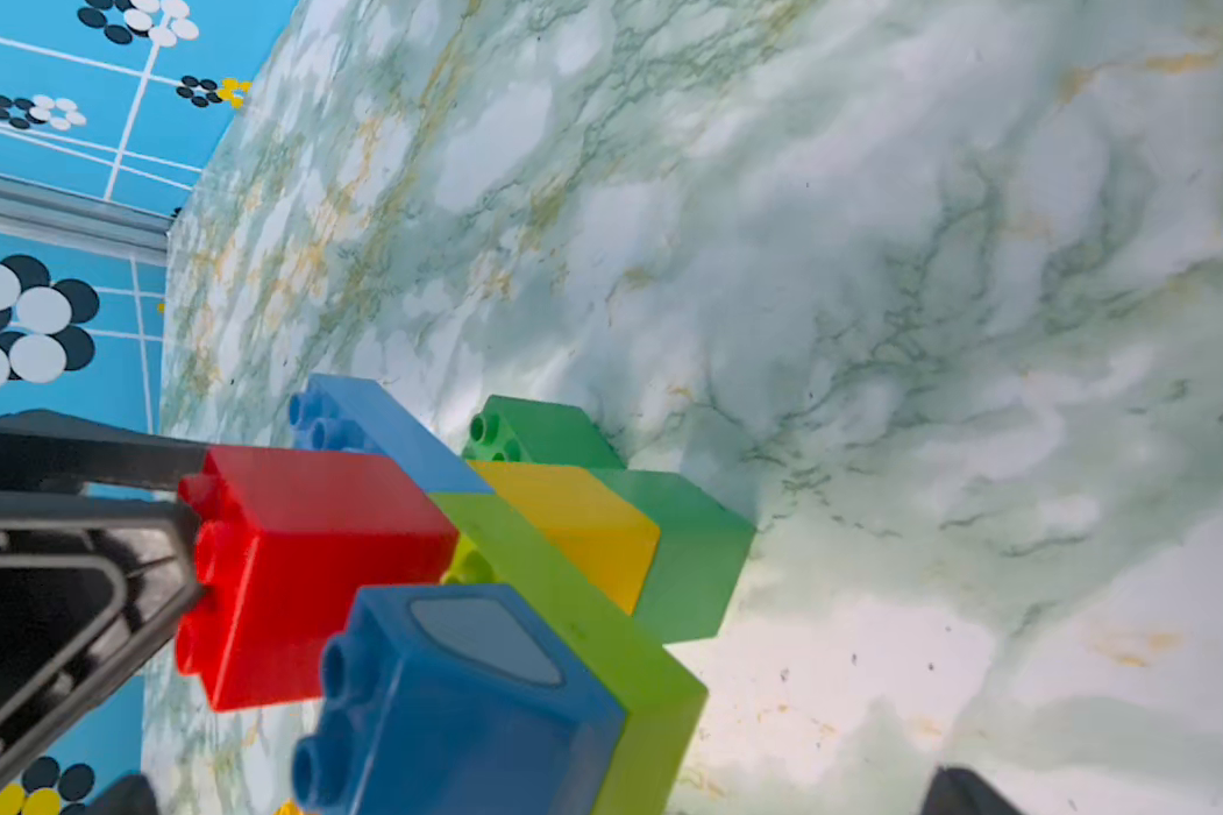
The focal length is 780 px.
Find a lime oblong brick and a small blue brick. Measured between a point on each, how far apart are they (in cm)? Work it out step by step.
Lime oblong brick: at (658, 691), depth ≈ 11.7 cm
Small blue brick: at (448, 769), depth ≈ 10.5 cm
Offset in the image plane ≈ 3.1 cm
Depth offset = 11.7 − 10.5 = 1.2 cm
Straight-line distance = √(offset in the image plane² + depth offset²) = √(3.1² + 1.2²) = 3.3 cm
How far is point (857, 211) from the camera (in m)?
0.196
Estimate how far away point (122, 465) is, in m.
0.171
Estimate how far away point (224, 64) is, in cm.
65.4
